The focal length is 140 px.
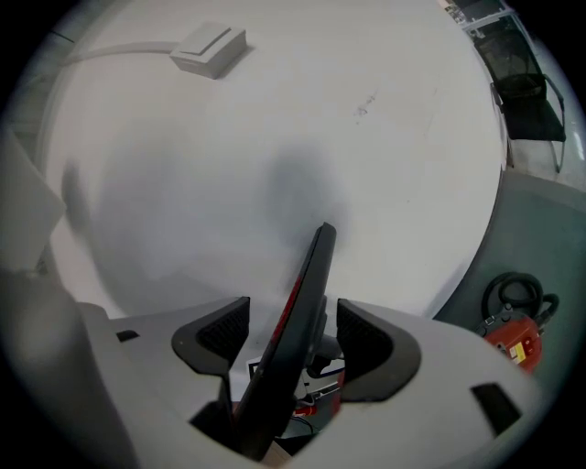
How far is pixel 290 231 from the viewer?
0.735 feet

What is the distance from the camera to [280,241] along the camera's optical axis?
0.227m

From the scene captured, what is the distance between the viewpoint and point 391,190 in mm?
224

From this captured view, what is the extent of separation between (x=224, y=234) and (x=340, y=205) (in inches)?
7.72

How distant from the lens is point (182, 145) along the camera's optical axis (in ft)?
0.511

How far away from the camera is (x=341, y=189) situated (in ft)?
0.695

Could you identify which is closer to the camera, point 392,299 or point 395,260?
point 395,260

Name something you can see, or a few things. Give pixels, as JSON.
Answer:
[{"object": "small box", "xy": [210, 48]}]

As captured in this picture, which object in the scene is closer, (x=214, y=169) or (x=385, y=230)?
(x=214, y=169)

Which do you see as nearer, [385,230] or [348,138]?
[348,138]

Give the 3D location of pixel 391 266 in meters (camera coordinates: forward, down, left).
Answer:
(0.288, 0.080, -0.241)

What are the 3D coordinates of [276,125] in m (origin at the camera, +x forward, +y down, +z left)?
(0.169, -0.156, 0.022)

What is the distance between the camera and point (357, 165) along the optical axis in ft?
0.663

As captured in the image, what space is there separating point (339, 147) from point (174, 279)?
0.392m

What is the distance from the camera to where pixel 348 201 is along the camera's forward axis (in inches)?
8.67

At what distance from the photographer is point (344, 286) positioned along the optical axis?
28.2 cm

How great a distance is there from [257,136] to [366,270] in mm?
326

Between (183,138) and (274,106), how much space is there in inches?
5.71
